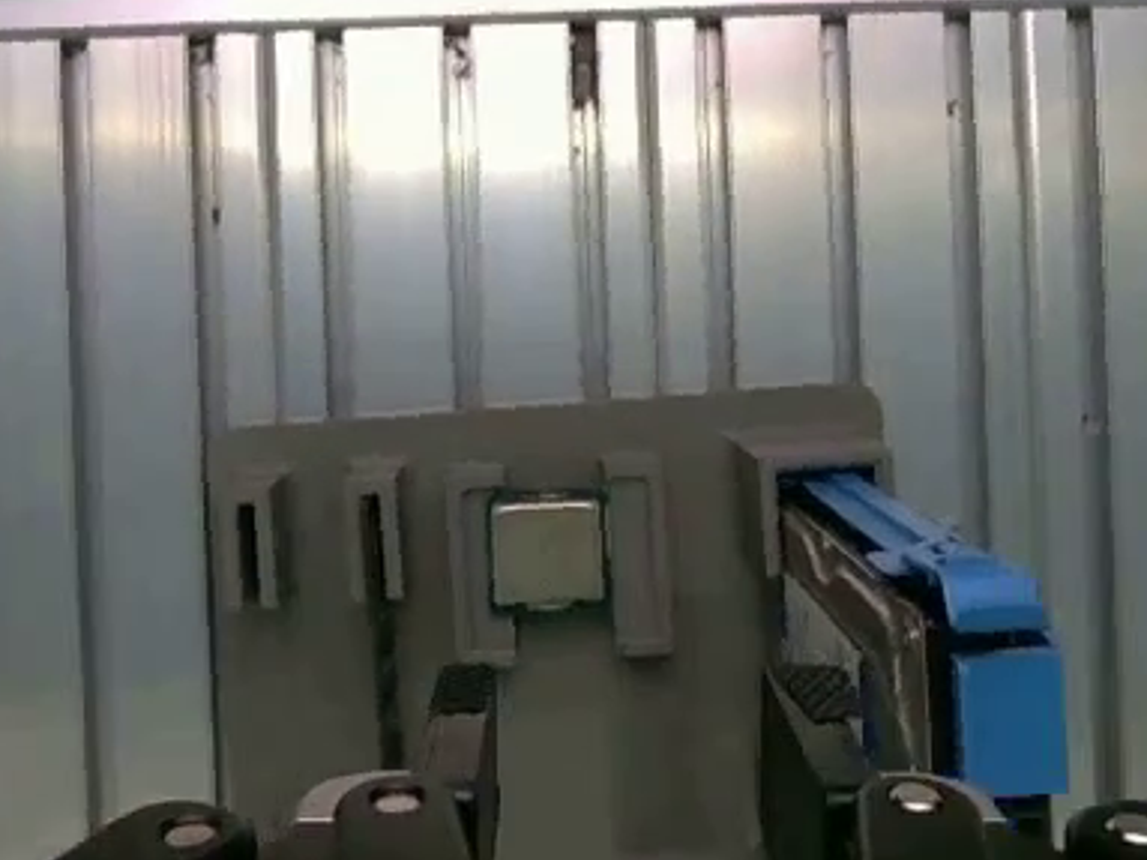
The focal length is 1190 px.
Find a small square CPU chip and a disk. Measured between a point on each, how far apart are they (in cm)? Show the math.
Small square CPU chip: pixel (549, 552), depth ≈ 35.2 cm
Disk: pixel (923, 639), depth ≈ 22.0 cm
Gap in the image plane ≈ 7.2 cm
Depth gap = 35.2 - 22.0 = 13.2 cm
Distance = sqrt(gap in the image plane^2 + depth gap^2) = sqrt(7.2^2 + 13.2^2) = 15.0 cm
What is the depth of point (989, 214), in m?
0.378
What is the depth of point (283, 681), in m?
0.362
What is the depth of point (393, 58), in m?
0.374
